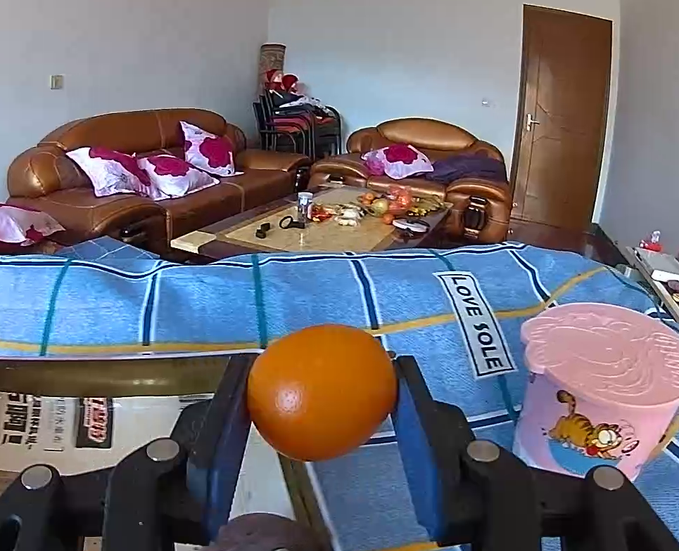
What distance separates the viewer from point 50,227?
134.6cm

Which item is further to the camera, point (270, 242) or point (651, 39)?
point (651, 39)

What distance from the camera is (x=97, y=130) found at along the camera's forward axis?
222.7cm

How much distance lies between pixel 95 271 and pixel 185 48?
345.8 centimetres

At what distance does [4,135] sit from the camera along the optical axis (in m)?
1.81

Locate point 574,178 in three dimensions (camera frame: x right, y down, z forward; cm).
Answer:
(228.5, -91.1, 366.7)

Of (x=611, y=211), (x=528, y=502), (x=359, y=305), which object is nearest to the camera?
(x=528, y=502)

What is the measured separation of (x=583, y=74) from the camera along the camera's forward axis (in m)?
3.29

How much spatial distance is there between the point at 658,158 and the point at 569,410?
11.035ft

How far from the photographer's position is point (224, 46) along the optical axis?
344.9cm

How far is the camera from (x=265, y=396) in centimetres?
10.5

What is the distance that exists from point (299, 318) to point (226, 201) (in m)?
2.30

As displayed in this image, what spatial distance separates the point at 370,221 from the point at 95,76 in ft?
6.95

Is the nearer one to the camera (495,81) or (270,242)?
(270,242)

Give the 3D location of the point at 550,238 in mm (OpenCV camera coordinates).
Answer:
(1886, -310, 3524)

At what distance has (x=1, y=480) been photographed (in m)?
0.16

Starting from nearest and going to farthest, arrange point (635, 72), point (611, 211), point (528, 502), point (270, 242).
point (528, 502) → point (270, 242) → point (635, 72) → point (611, 211)

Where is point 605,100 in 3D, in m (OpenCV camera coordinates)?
(2.556, -1.615, 3.297)

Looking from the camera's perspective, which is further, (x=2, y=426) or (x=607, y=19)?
(x=607, y=19)

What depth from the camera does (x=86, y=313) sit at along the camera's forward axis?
26.6cm

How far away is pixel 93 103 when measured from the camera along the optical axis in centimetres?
235.8

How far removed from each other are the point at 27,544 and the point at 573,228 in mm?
4491

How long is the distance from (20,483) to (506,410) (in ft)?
0.91
